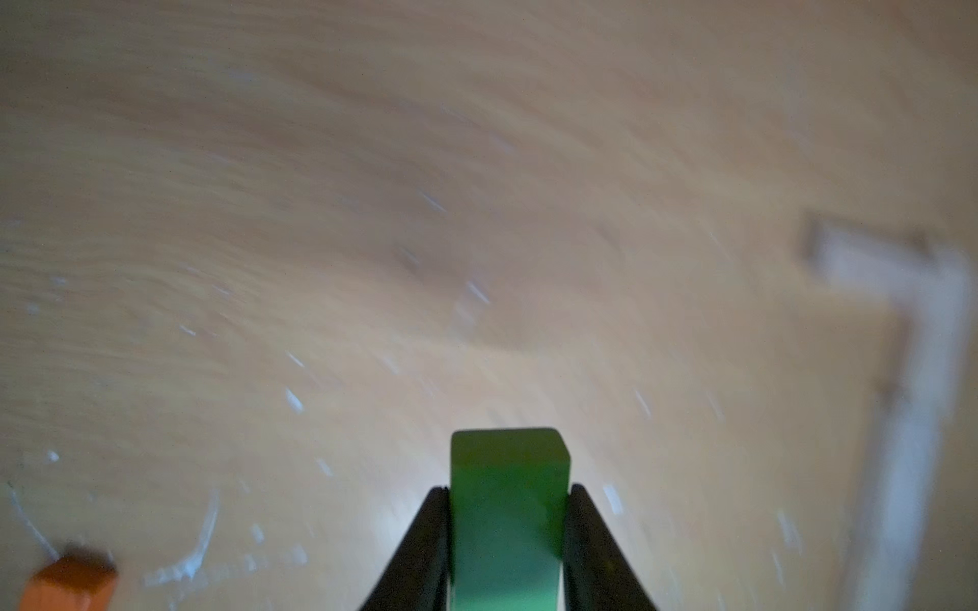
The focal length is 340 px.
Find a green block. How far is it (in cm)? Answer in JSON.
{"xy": [511, 465], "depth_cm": 7.9}
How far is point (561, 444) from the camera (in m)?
0.09
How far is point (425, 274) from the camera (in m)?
0.19
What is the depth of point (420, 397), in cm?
19.0
